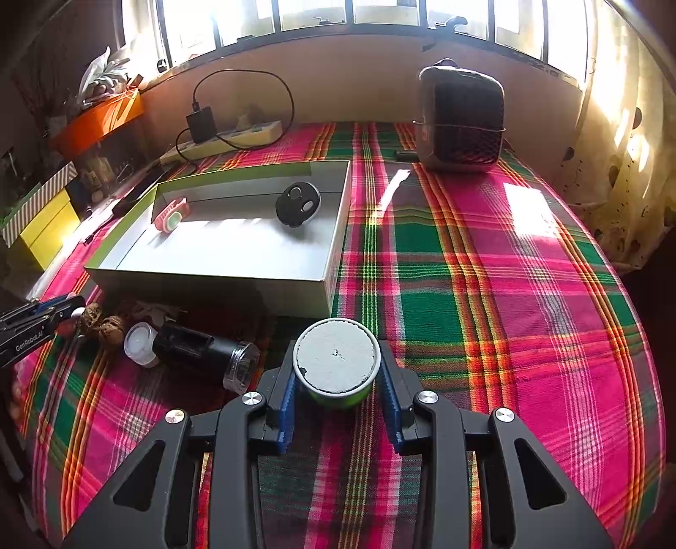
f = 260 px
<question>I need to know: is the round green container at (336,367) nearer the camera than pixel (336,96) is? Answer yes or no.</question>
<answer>yes</answer>
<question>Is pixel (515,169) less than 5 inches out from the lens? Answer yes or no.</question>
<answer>no</answer>
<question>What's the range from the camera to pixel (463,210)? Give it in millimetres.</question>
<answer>about 222 millimetres</answer>
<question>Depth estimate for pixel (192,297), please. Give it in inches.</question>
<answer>about 6.0 inches</answer>
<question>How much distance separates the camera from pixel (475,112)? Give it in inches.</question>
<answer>about 8.3 inches</answer>
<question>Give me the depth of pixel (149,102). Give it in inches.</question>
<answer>about 15.6 inches</answer>
